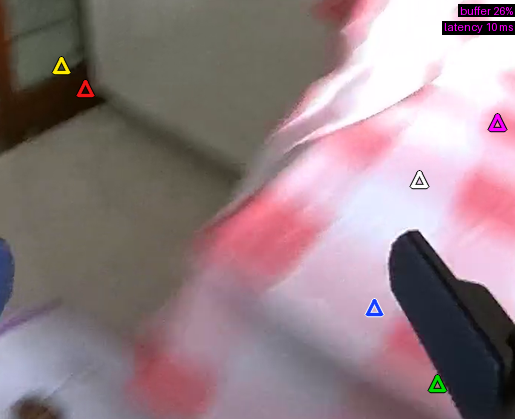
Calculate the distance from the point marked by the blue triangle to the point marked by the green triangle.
As the crow flies, the point marked by the blue triangle to the point marked by the green triangle is 48 millimetres.

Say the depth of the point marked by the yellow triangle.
From the lens, the point marked by the yellow triangle is about 1447 millimetres away.

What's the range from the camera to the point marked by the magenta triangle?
Seen from the camera, the point marked by the magenta triangle lies at a depth of 340 millimetres.

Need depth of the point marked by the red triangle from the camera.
The point marked by the red triangle appears at a camera distance of 1516 millimetres.

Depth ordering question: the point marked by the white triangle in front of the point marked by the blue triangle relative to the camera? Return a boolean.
False

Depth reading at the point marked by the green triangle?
The depth of the point marked by the green triangle is 178 millimetres.

